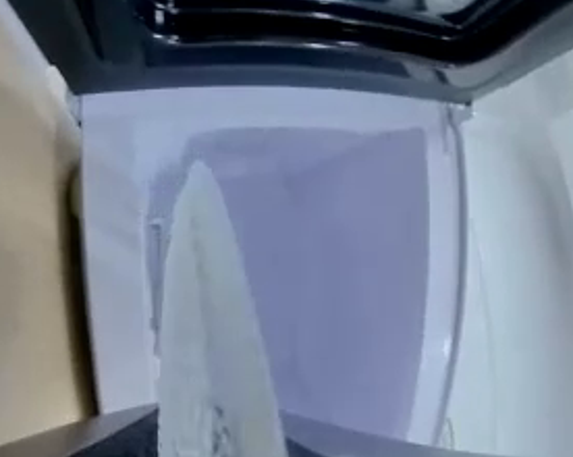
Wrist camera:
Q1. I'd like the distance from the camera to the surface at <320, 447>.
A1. About 7.3cm

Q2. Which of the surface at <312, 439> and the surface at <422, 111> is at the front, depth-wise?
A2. The surface at <312, 439>

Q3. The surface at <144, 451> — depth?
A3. About 6.7cm

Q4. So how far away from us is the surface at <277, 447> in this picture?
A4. About 7.1cm

